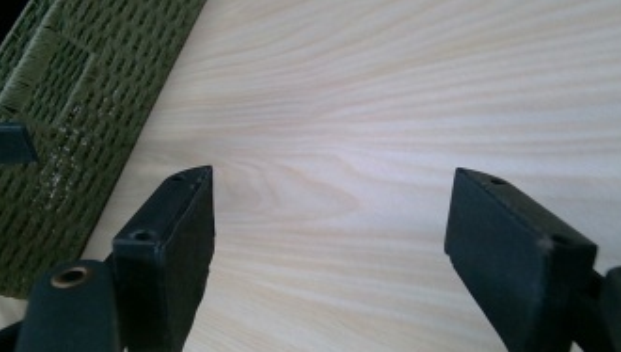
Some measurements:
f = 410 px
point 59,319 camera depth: 5 cm
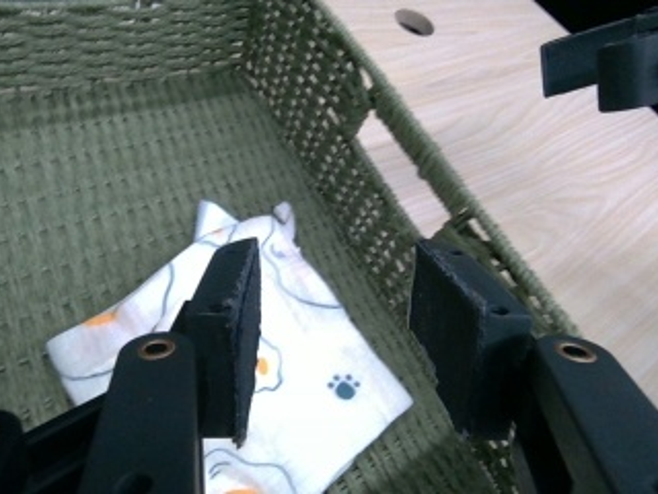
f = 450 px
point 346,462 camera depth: 23 cm
